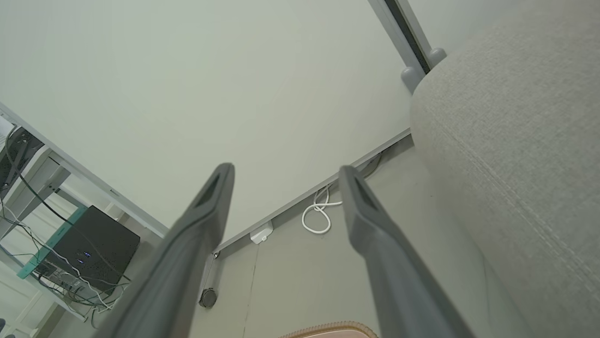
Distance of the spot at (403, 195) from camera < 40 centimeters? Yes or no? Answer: no
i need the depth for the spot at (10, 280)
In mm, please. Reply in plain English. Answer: The spot at (10, 280) sits 1966 millimeters from the camera.
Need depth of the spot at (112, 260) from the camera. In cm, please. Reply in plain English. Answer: Seen from the camera, the spot at (112, 260) lies at a depth of 180.1 centimeters.
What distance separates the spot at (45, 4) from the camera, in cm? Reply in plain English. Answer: The camera sees the spot at (45, 4) at a depth of 56.7 centimeters.
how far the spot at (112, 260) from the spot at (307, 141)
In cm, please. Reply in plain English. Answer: From the spot at (112, 260) to the spot at (307, 141) it is 182.0 centimeters.
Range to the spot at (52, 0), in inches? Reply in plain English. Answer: The spot at (52, 0) is at a depth of 22.2 inches.
